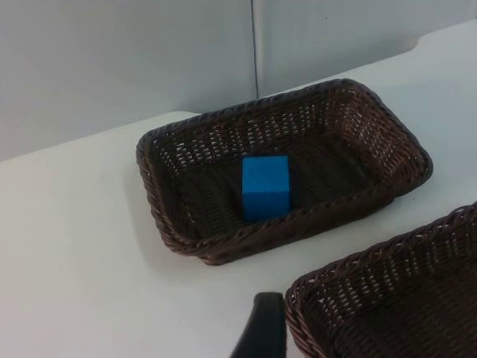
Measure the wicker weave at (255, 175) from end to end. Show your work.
Actual size ≈ 29.4 cm
Endpoints: (151, 207), (406, 129)
Apparent size = sqrt((406 - 151)^2 + (207 - 129)^2) = 267 px
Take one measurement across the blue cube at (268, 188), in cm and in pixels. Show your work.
Actual size ≈ 4.8 cm
Endpoints: (242, 188), (289, 188)
Apparent size = 289 - 242 = 47 px
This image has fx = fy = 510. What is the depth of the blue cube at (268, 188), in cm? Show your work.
Distance from the camera = focal length * actual size / apparent size = 510 * 4.8 / 47 = 52.1 cm
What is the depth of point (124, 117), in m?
0.711
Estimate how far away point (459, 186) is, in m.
0.606
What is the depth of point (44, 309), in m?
0.523
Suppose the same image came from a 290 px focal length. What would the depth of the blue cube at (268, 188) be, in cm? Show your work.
Distance from the camera = focal length * actual size / apparent size = 290 * 4.8 / 47 = 29.6 cm
